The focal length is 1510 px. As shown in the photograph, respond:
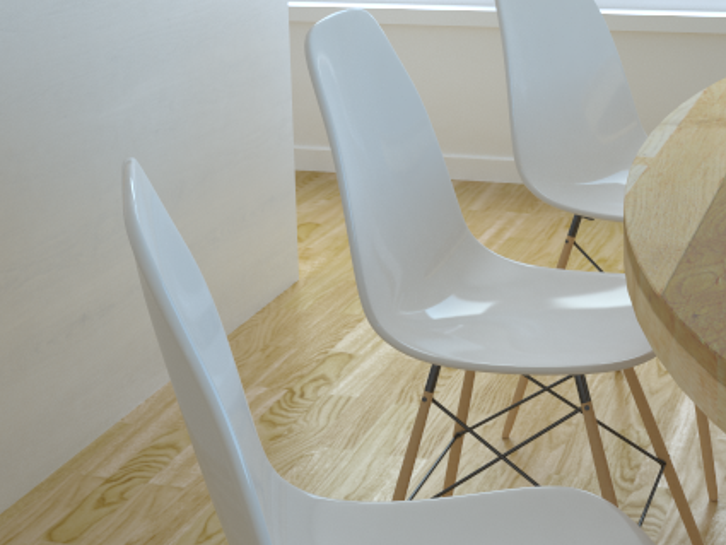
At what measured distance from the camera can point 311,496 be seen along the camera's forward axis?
5.39 feet

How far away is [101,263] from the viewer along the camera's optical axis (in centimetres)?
297

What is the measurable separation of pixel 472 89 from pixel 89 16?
2.01 m

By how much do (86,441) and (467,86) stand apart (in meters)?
2.06

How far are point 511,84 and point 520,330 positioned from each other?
2.22ft

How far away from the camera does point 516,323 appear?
2.23m

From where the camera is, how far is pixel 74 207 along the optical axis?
9.36 feet

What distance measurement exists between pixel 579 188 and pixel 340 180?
922 mm

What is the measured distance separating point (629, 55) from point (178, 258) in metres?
3.19

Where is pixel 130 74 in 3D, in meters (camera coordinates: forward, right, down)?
(2.99, -0.46, -0.39)

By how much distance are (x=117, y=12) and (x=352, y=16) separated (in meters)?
0.86

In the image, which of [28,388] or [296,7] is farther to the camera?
[296,7]

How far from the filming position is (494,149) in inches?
184

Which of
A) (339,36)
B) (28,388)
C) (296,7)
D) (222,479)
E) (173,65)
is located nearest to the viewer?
(222,479)

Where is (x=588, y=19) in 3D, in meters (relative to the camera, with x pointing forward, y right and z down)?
(2.95, 0.45, -0.50)

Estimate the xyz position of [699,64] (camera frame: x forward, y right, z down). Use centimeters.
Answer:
(436, 99, -60)

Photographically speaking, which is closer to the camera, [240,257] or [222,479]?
[222,479]

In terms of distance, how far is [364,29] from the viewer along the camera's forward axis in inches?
87.9

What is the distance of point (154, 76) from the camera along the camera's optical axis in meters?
3.08

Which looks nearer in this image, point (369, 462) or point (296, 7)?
point (369, 462)

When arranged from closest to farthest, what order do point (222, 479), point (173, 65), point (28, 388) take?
point (222, 479) → point (28, 388) → point (173, 65)

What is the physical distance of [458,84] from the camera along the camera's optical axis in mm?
4654

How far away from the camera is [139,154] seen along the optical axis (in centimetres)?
306
